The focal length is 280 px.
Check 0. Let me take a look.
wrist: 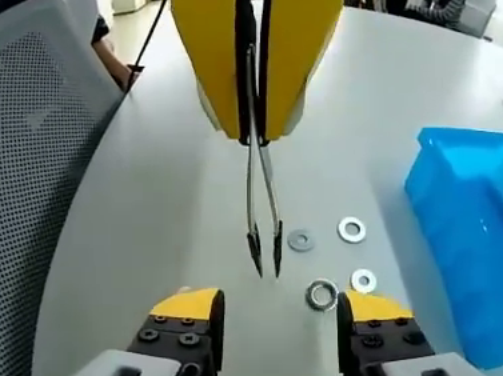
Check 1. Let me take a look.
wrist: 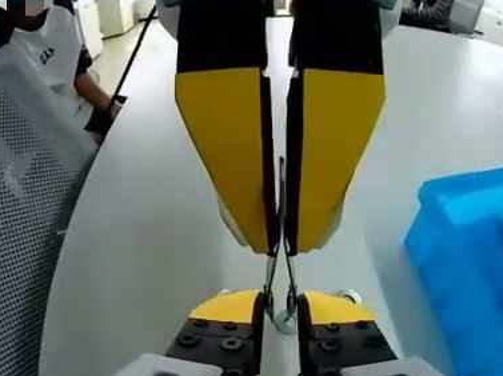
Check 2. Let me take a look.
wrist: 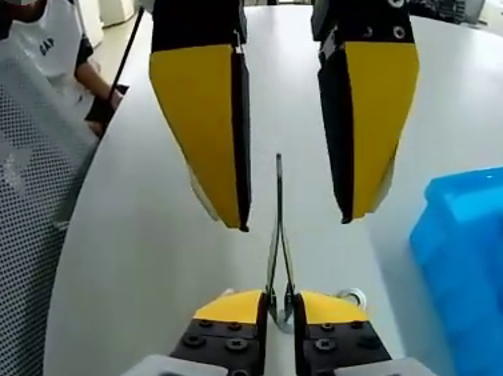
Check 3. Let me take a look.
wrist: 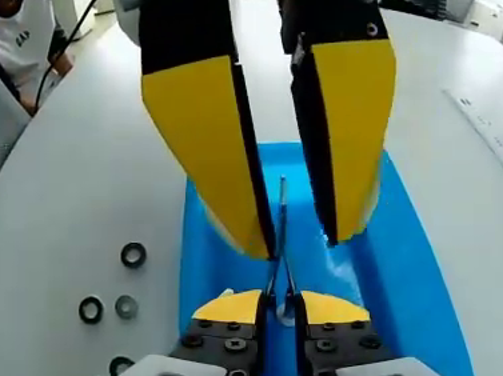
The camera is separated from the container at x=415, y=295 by 12 cm.
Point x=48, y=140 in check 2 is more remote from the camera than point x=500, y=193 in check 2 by 6 cm.
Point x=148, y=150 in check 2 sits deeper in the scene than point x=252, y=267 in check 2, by 8 cm.
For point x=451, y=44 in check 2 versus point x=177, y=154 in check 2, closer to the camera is point x=177, y=154 in check 2.
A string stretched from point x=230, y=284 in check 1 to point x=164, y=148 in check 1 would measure 15 cm.
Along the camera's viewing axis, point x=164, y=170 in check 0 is 21 cm out.
